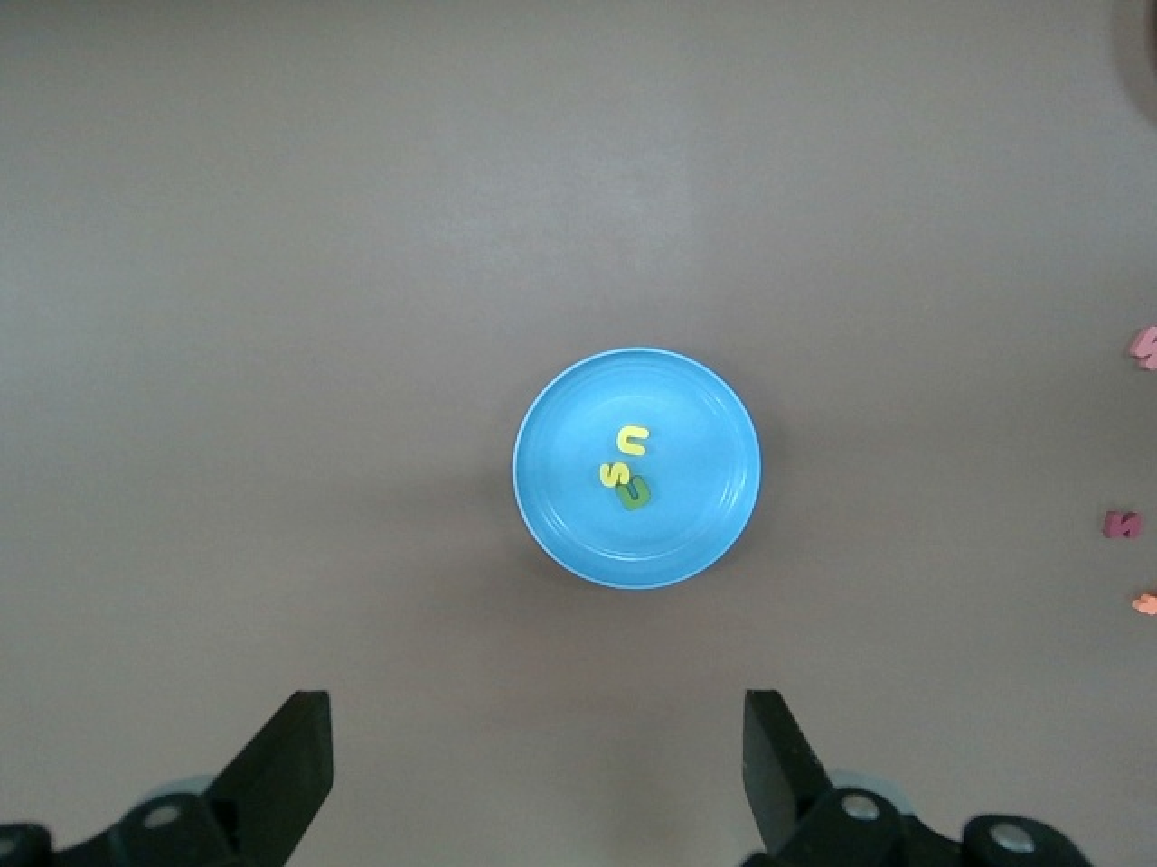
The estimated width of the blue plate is 19.5 cm.
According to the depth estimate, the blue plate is 58.3 cm from the camera.
